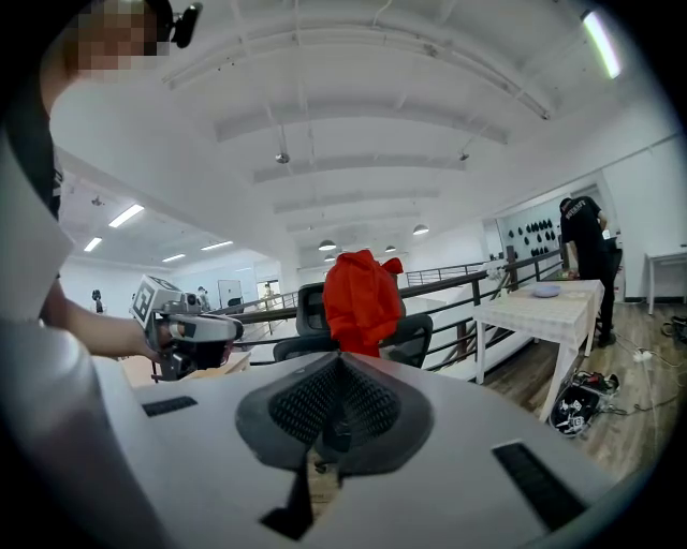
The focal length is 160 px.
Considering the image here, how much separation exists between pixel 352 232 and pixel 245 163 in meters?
4.240

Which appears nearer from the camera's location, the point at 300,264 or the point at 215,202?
the point at 215,202

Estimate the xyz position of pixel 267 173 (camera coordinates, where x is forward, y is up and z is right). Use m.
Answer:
(2.946, 2.143, -1.577)

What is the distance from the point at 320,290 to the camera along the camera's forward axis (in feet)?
1.461

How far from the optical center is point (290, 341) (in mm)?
440

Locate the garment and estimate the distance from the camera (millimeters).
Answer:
[361,301], 308 millimeters

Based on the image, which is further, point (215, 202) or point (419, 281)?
point (419, 281)

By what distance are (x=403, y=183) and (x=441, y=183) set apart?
4.281 ft

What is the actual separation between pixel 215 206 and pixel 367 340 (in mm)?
2975

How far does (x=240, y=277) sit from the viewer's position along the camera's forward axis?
5165 mm

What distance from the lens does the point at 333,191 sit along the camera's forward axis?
4083 millimetres

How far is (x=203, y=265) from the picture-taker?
465.6cm

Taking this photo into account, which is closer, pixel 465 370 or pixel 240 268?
pixel 465 370

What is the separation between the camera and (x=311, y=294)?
0.452 meters

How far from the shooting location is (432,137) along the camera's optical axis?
239.8 centimetres

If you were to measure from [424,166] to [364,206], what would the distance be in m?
2.079

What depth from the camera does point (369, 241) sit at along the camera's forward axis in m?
6.785

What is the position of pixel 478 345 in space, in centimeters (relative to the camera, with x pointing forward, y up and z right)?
(111.2, -62.9, 119.0)
